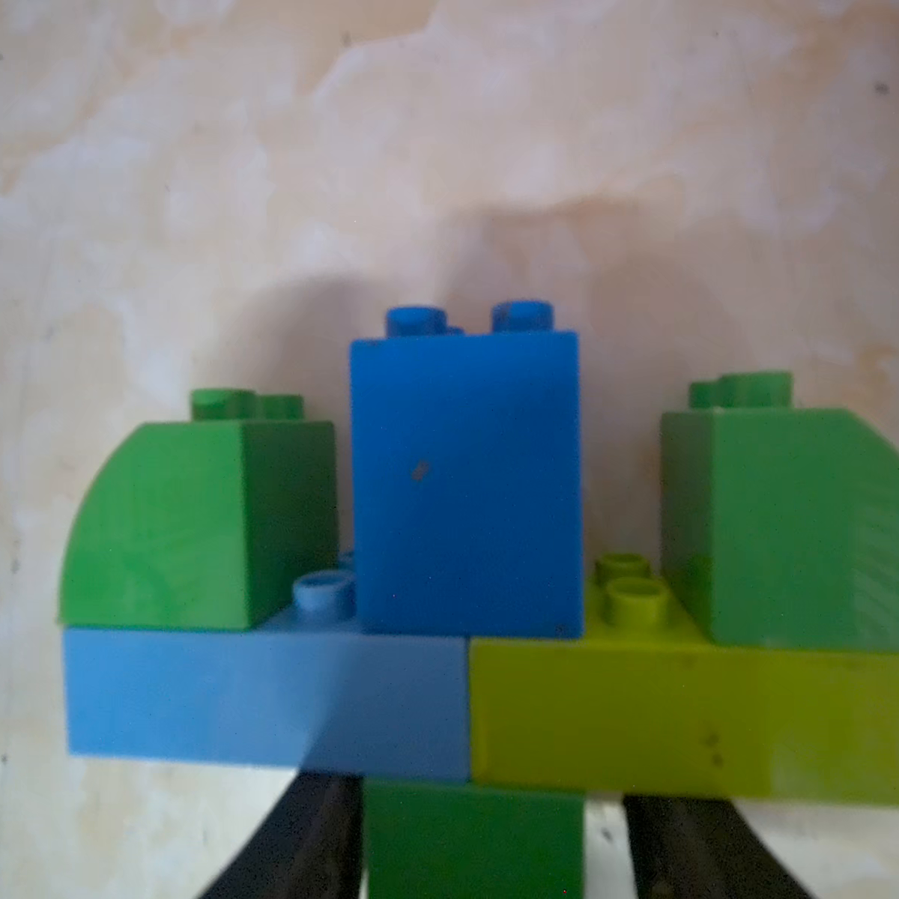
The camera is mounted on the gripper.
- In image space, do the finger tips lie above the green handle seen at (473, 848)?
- yep
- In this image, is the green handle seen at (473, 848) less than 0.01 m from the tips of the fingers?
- nope
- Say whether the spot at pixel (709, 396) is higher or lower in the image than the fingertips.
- higher
